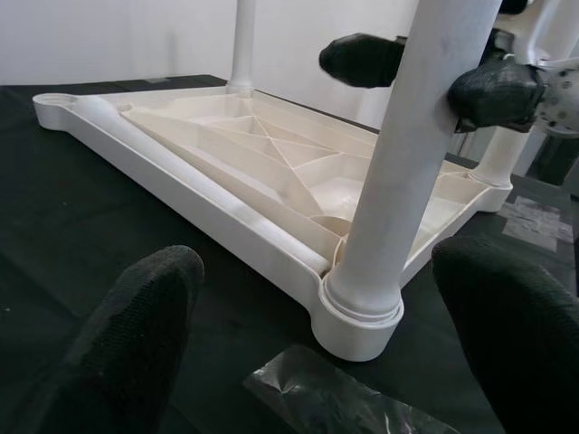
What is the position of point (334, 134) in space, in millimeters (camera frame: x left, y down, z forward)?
(-59, -119, 545)

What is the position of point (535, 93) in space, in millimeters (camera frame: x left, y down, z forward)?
(-122, -62, 187)

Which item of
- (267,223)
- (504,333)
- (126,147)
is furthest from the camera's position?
(126,147)

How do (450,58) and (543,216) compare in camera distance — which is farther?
(543,216)

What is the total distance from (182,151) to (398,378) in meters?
0.29

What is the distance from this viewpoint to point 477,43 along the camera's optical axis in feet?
0.51

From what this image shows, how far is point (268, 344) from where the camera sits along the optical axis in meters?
0.24

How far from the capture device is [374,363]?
24.3 centimetres

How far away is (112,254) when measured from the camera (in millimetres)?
285

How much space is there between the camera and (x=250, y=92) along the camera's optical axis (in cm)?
63.7

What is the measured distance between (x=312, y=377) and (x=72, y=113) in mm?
392

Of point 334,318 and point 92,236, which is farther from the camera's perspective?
point 92,236

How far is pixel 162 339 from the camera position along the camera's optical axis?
0.245ft

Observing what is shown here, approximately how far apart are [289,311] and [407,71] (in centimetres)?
17.6

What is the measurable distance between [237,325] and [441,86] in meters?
0.19

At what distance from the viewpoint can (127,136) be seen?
0.38 metres

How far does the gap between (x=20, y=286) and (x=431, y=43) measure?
0.28 meters

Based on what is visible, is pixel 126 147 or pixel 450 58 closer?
pixel 450 58

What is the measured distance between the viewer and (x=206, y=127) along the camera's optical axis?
0.46 metres

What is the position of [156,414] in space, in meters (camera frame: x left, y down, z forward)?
(0.027, 0.039, 0.071)

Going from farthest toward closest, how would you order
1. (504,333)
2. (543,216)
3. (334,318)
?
1. (543,216)
2. (334,318)
3. (504,333)

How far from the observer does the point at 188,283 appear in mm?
90

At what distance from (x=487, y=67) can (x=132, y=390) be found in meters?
0.19
